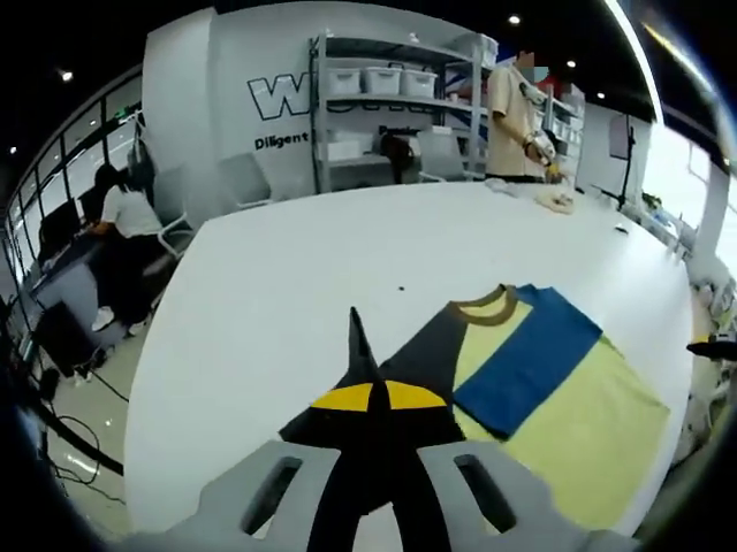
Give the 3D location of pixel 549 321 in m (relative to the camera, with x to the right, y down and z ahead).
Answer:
(0.285, 0.074, 0.317)

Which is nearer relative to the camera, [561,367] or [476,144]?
[561,367]

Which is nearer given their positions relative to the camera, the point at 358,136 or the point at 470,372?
the point at 470,372

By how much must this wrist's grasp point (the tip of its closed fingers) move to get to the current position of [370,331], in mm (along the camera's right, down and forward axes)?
(-3, 26, 206)

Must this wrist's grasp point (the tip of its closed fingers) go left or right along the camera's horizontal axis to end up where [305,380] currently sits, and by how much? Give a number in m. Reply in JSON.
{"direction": "left", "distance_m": 0.079}

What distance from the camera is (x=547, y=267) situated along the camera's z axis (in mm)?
454

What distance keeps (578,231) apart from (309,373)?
3.094ft

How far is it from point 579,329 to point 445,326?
0.248m

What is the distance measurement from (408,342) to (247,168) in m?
1.795

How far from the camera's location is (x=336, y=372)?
0.276m

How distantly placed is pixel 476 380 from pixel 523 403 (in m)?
0.069

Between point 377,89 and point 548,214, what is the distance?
160.7 cm

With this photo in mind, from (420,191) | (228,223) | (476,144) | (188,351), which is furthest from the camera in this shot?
(476,144)

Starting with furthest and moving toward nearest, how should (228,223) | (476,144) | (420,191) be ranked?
(476,144) → (420,191) → (228,223)

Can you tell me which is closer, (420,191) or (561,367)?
(561,367)

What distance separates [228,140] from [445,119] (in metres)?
2.380

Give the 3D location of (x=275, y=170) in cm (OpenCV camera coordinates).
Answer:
(-96.0, -102.6, 209.5)

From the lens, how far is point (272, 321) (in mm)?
343

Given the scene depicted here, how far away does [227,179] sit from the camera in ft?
4.316

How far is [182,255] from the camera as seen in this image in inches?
47.94

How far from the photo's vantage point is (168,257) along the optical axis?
1.147 metres

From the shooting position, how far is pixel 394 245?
527 millimetres

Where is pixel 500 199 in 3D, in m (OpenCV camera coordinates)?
(0.506, -0.306, 0.853)

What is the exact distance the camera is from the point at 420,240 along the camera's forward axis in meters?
0.545

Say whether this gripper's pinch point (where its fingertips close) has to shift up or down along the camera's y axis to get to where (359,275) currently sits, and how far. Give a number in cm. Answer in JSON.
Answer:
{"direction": "up", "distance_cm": 5.1}

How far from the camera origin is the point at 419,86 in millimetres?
1581

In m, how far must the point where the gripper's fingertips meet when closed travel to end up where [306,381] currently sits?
0.177
